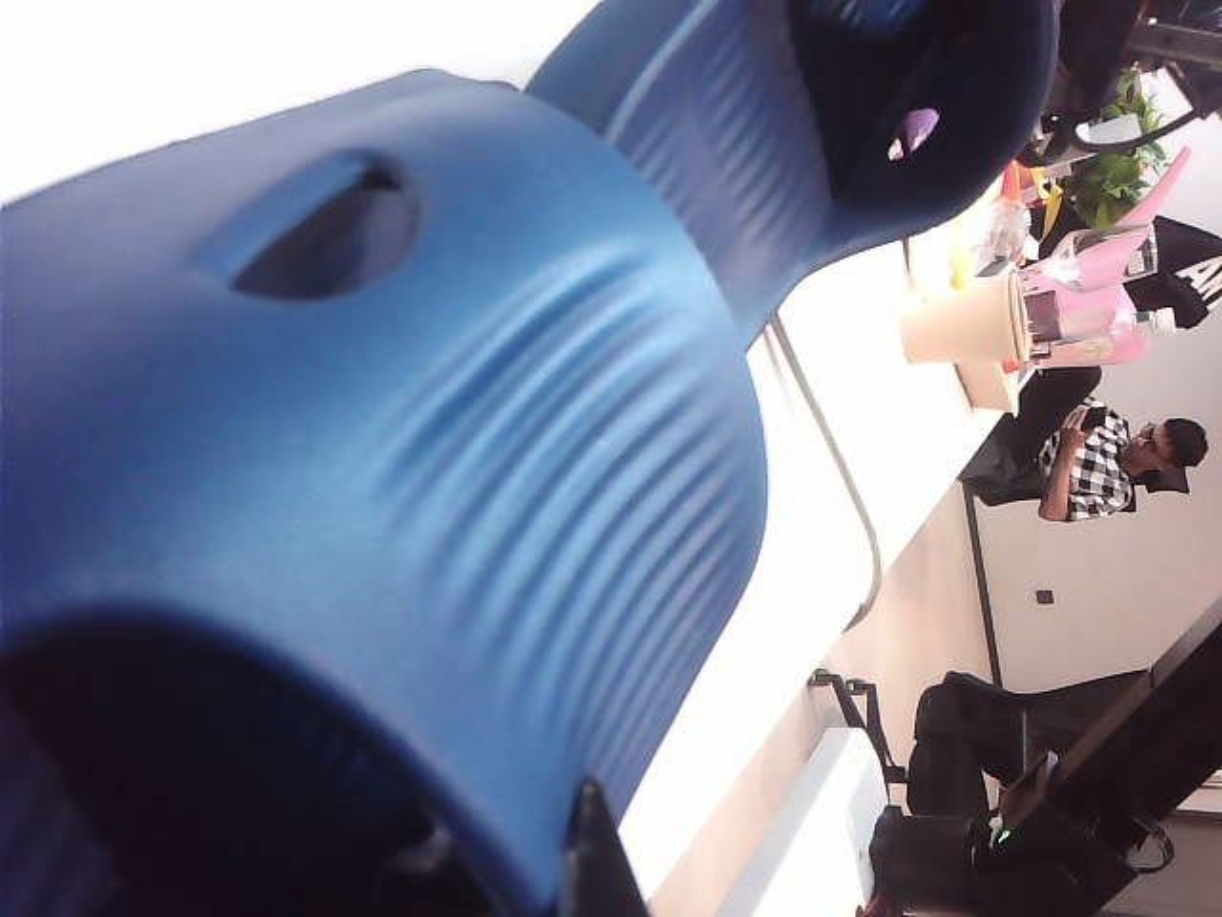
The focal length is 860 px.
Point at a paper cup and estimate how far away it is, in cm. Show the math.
Position in the image: (978, 323)
Edge pixels: (958, 290), (968, 360)
Apparent span = √((968 − 958)² + (360 − 290)²) = 71 px
True span ≈ 6.2 cm
Depth = focal length × true span ÷ apparent span = 860 × 6.2 ÷ 71 = 75.1 cm
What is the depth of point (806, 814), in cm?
48.8
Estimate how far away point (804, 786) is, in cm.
51.8
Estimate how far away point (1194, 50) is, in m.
0.328
